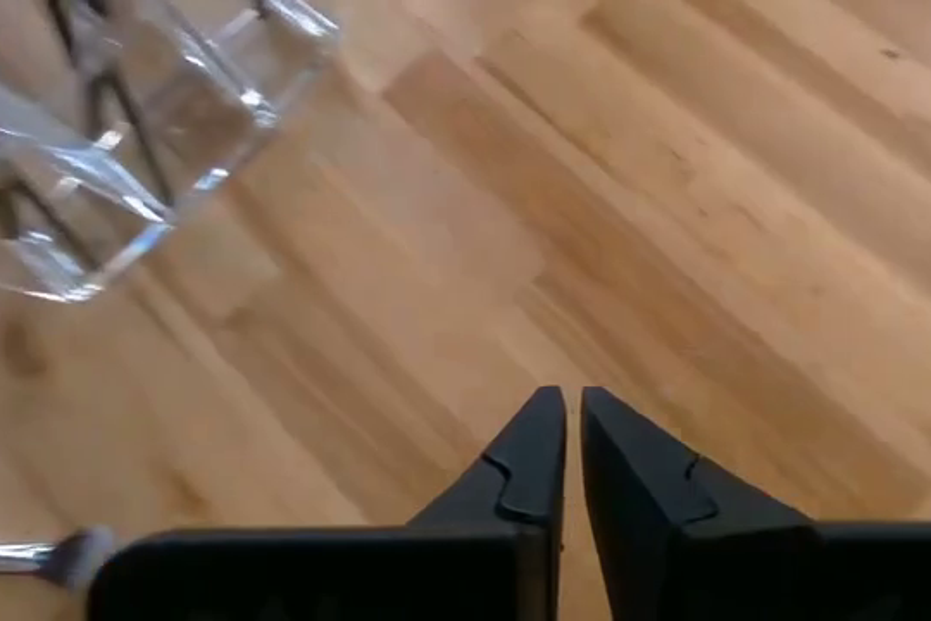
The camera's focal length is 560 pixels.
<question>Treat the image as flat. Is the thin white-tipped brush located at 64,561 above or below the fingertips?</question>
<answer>Below.</answer>
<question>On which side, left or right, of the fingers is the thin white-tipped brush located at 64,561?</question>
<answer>Left.</answer>
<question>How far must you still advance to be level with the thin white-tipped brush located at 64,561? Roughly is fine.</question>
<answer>3 inches.</answer>
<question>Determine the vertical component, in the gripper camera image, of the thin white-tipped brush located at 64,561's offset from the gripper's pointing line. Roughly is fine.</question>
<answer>Down 4 inches.</answer>
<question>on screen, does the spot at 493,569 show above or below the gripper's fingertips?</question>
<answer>Below.</answer>
